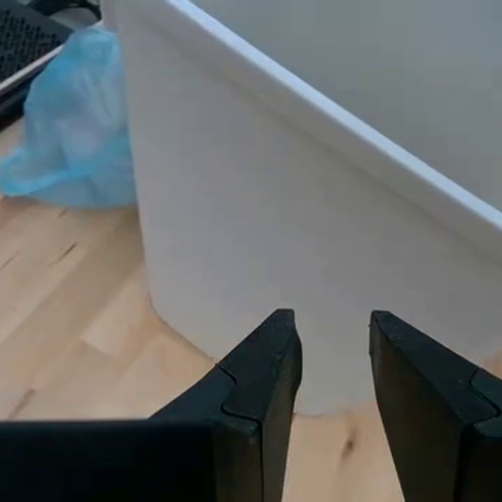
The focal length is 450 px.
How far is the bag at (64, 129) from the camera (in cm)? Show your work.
Physical size ~ 14.0 cm
Edges: (64, 48), (64, 205)
Size in the image = 205 - 48 = 157 px
Distance = focal length * physical size / size in the image = 450 * 14.0 / 157 = 40.1 cm
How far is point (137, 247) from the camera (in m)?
0.395
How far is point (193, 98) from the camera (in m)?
0.155
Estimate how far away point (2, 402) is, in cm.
31.2
